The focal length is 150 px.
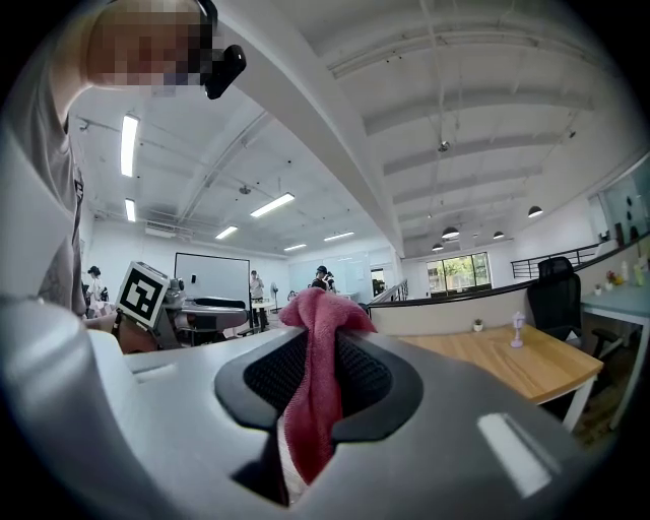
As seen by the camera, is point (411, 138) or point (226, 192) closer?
point (411, 138)

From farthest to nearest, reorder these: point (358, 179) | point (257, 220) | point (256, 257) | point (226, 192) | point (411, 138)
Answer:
point (256, 257) → point (257, 220) → point (226, 192) → point (411, 138) → point (358, 179)

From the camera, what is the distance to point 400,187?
12.864 ft

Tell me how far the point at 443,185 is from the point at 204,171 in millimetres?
6139

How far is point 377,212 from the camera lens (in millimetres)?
2151

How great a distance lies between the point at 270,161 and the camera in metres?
2.79

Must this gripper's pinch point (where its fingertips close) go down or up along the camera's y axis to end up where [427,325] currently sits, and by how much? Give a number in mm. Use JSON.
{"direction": "down", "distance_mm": 491}

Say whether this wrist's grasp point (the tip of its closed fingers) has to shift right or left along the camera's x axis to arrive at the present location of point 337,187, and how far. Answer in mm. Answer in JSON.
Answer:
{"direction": "right", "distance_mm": 404}

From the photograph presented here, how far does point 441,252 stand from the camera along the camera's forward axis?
5.67 meters

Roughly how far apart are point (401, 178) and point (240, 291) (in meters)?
4.52

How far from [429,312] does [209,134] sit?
355.8 centimetres

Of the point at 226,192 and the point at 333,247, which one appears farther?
the point at 333,247

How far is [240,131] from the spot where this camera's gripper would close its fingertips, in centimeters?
288.3

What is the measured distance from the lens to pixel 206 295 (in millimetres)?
1905

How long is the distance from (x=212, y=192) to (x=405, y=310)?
471.0 centimetres

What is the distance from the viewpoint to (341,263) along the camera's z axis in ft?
20.87

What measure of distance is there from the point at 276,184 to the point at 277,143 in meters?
1.28

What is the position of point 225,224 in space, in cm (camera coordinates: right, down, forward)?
(-369.3, -115.7, 521.2)

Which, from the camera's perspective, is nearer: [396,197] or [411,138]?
[411,138]

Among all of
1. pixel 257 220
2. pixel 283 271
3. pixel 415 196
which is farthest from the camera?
pixel 283 271

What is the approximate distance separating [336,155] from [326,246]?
5668 mm

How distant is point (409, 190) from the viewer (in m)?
4.04

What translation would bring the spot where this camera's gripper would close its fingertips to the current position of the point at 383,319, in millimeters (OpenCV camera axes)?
(516, 489, 1084)

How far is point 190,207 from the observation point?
344.8 centimetres

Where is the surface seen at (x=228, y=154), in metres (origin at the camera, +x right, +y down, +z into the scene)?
(-1.667, -1.763, 2.149)

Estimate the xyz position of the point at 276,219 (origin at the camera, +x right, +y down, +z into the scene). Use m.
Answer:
(-1.734, -1.329, 5.522)

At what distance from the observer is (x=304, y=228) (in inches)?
257.64
